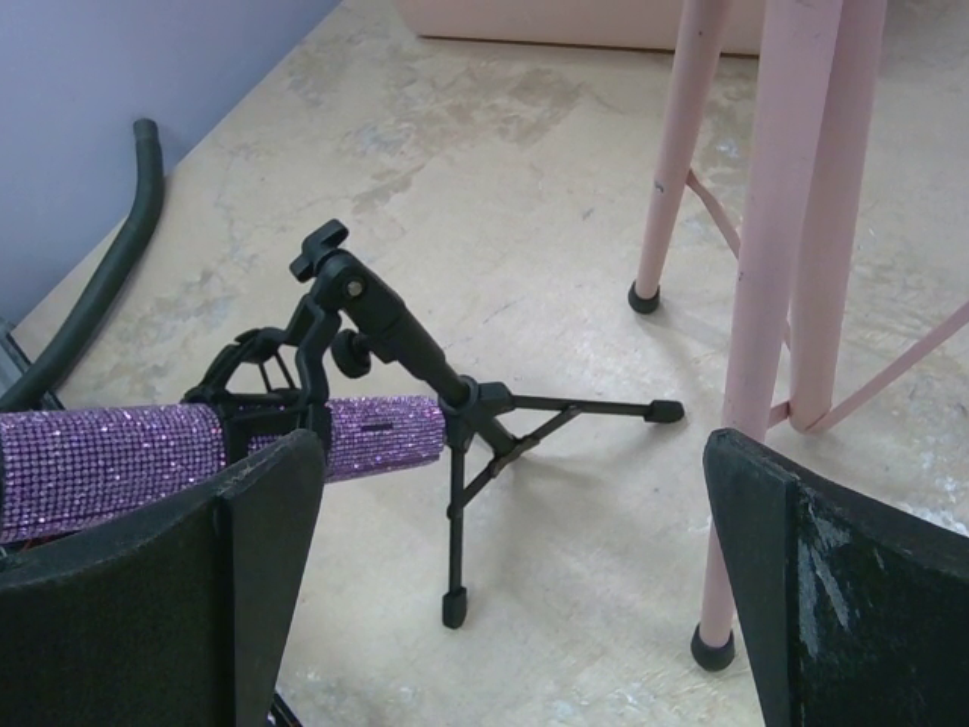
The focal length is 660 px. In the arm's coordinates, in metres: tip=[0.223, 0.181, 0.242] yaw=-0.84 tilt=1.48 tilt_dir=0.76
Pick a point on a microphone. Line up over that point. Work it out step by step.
Microphone: pixel (24, 476)
Where the gripper would land: (671, 639)
Offset right in the picture: about -0.156 m
Offset up in the picture: about 0.013 m
Picture right, in the arm's axes = (cos(yaw), sin(yaw)) = (cos(-0.84), sin(-0.84)) = (0.667, -0.745)
Picture up, in the arm's axes = (-sin(yaw), cos(yaw)) = (0.745, 0.667)
Move = offset right * picture right + offset up * picture up = -0.156 * (0.667, -0.745) + 0.013 * (0.745, 0.667) = (-0.094, 0.125) m
New position = tip + move = (0.223, 0.181) + (-0.094, 0.125) = (0.129, 0.306) m
Length of the move = sqrt((-0.094)^2 + 0.125^2) = 0.156 m
Lined up already (within 0.02 m)? 0.156 >= 0.02, so no
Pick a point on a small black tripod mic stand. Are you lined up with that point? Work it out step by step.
Small black tripod mic stand: pixel (350, 291)
Where the gripper would land: (671, 639)
Offset right in the picture: about -0.079 m
Offset up in the picture: about 0.095 m
Picture right, in the arm's axes = (cos(yaw), sin(yaw)) = (cos(-0.84), sin(-0.84)) = (0.667, -0.745)
Picture up, in the arm's axes = (-sin(yaw), cos(yaw)) = (0.745, 0.667)
Move = offset right * picture right + offset up * picture up = -0.079 * (0.667, -0.745) + 0.095 * (0.745, 0.667) = (0.018, 0.122) m
New position = tip + move = (0.223, 0.181) + (0.018, 0.122) = (0.241, 0.303) m
Length of the move = sqrt(0.018^2 + 0.122^2) = 0.123 m
Lined up (within 0.02 m)? 0.123 >= 0.02, so no
